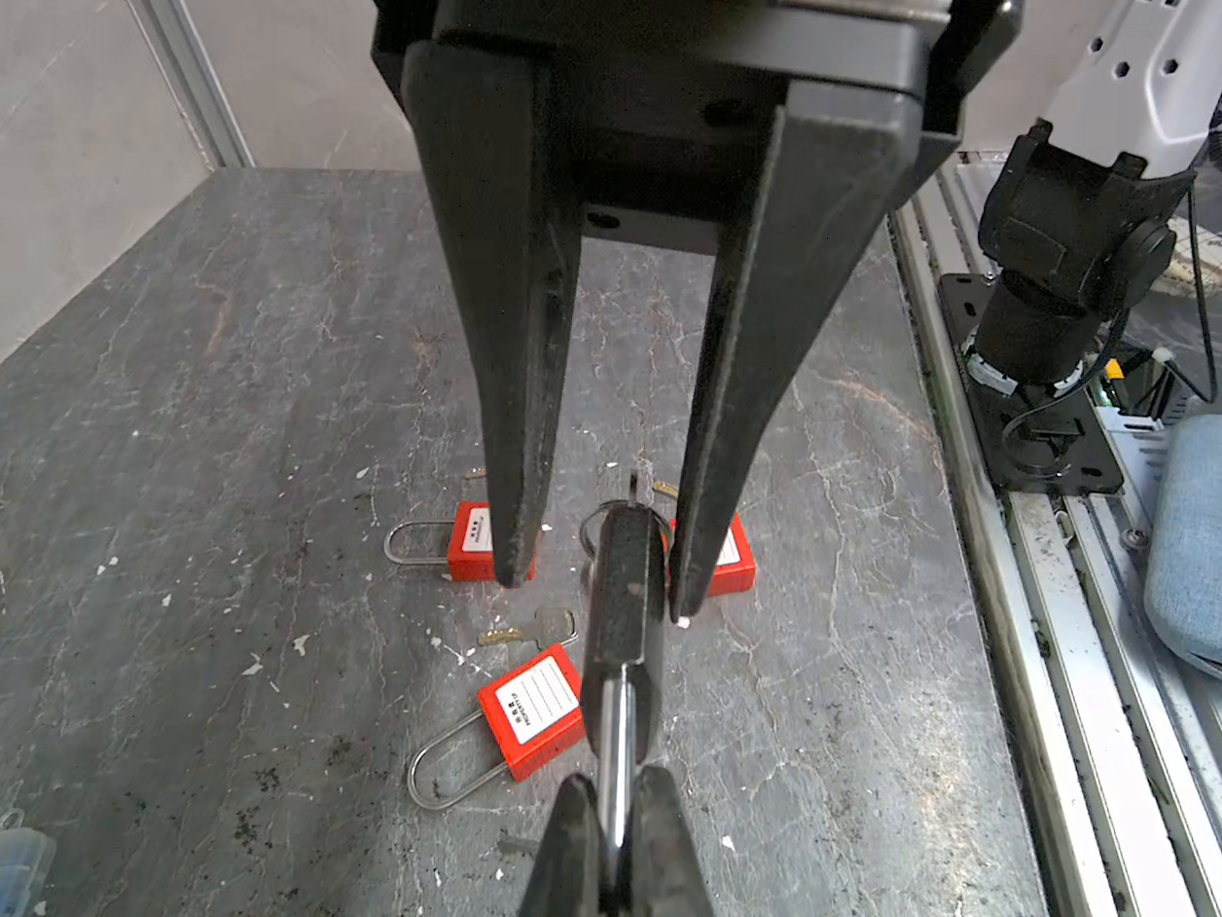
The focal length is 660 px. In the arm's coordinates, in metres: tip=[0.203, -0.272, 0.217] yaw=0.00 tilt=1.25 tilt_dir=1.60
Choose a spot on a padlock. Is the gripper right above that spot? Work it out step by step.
Padlock: pixel (531, 701)
Where the gripper would land: (612, 827)
Offset right in the image ≈ -0.053 m
Offset up in the image ≈ 0.105 m
Image right, in the arm's axes = (cos(yaw), sin(yaw)) = (cos(0.00), sin(0.00)) = (1.000, 0.000)
Image up, in the arm's axes = (-sin(yaw), cos(yaw)) = (0.000, 1.000)
Move = offset right × image right + offset up × image up = -0.053 × (1.000, 0.000) + 0.105 × (0.000, 1.000) = (-0.053, 0.105) m
Goal = tip + move = (0.203, -0.272) + (-0.053, 0.105) = (0.150, -0.167) m
Distance to move = √((-0.053)² + 0.105²) = 0.118 m
Lined up (within 0.02 m)? 0.118 ≥ 0.02, so no
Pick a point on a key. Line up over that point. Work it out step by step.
Key: pixel (551, 628)
Where the gripper would land: (612, 827)
Offset right in the image ≈ -0.049 m
Offset up in the image ≈ 0.151 m
Image right, in the arm's axes = (cos(yaw), sin(yaw)) = (cos(0.00), sin(0.00)) = (1.000, 0.000)
Image up, in the arm's axes = (-sin(yaw), cos(yaw)) = (0.000, 1.000)
Move = offset right × image right + offset up × image up = -0.049 × (1.000, 0.000) + 0.151 × (0.000, 1.000) = (-0.049, 0.151) m
Goal = tip + move = (0.203, -0.272) + (-0.049, 0.151) = (0.154, -0.121) m
Distance to move = √((-0.049)² + 0.151²) = 0.159 m
Lined up before moving (within 0.02 m)? 0.159 ≥ 0.02, so no
